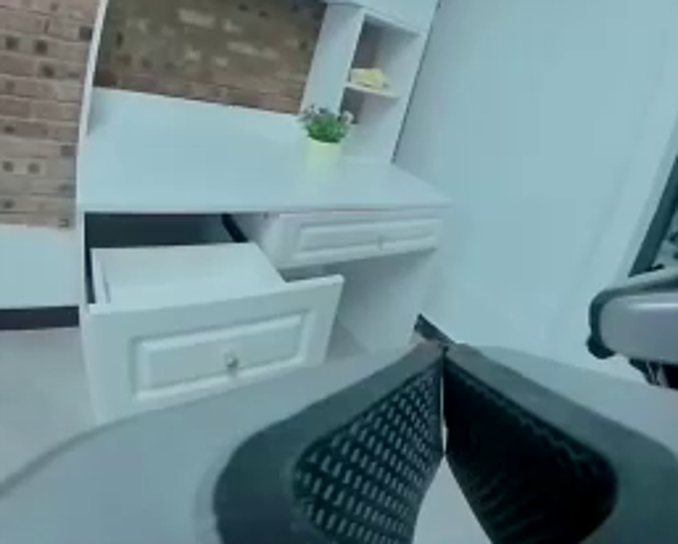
Input: Depth of the drawer at pixel [215, 328] from the viewer?
A) 33.7 centimetres
B) 61.7 centimetres
Output: B)
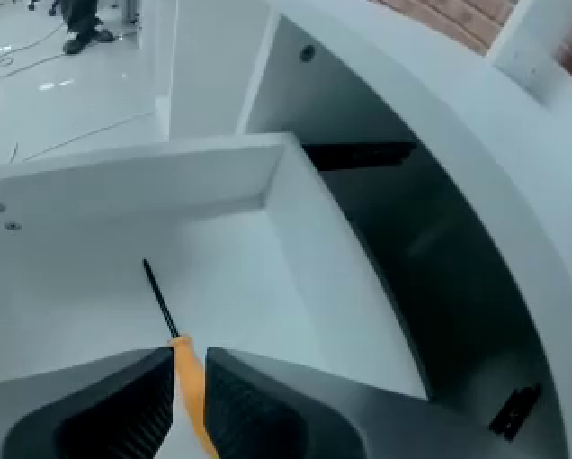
Input: Depth of the point at [9, 162] from the viewer?
A) 137.3 centimetres
B) 65.9 centimetres
Output: B)
